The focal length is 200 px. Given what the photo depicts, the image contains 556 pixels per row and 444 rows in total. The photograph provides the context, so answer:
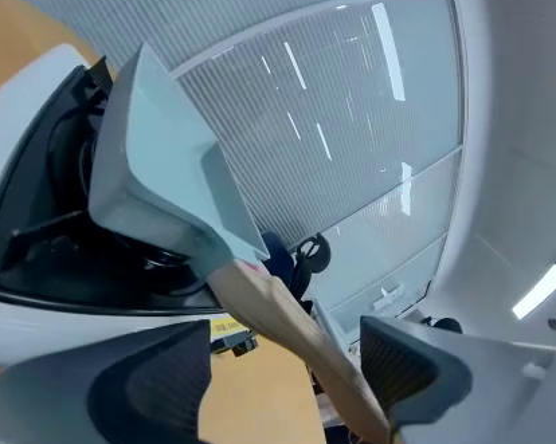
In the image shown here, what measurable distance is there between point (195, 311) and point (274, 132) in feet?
2.760

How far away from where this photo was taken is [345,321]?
7.399 feet

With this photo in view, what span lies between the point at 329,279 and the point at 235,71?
1528 mm

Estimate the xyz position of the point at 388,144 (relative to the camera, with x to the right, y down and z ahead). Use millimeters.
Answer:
(624, -450, 1014)

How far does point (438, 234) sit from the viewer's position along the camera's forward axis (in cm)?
176.9

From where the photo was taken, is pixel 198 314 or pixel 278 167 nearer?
pixel 198 314

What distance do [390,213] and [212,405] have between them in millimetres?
1500

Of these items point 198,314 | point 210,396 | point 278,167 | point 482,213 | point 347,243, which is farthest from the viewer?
point 482,213

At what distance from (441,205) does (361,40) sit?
5.039 feet

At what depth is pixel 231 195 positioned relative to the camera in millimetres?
232

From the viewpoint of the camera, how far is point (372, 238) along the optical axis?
1.453 metres

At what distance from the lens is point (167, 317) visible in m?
0.110

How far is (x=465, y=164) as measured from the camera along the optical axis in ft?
4.232

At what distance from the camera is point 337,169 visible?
1.027 meters

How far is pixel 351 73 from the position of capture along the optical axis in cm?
75.5

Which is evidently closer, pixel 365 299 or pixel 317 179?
pixel 317 179

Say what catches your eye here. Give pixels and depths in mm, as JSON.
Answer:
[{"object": "handle", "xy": [284, 325], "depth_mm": 87}]

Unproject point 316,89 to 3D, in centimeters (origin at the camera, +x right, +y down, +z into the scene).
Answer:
(15.6, -57.4, 77.1)
